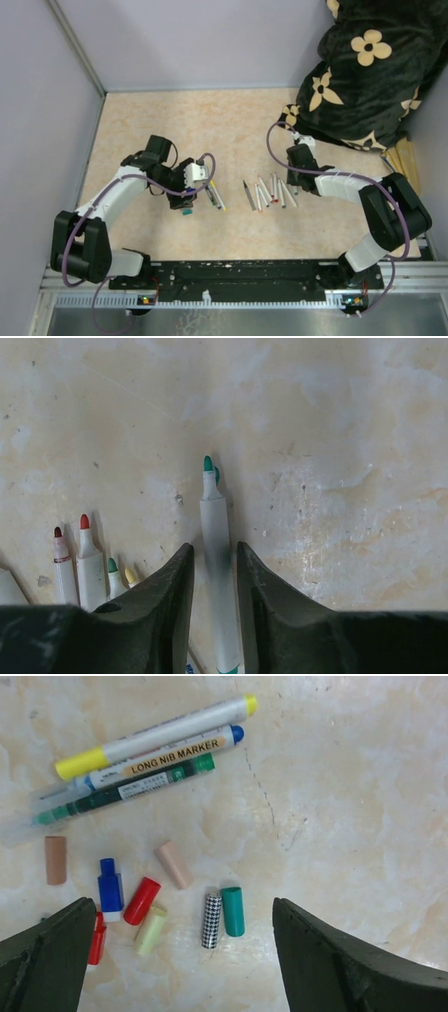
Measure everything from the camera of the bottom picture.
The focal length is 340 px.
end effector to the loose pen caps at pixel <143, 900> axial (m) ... 0.040
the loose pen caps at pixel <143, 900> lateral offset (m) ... left 0.025
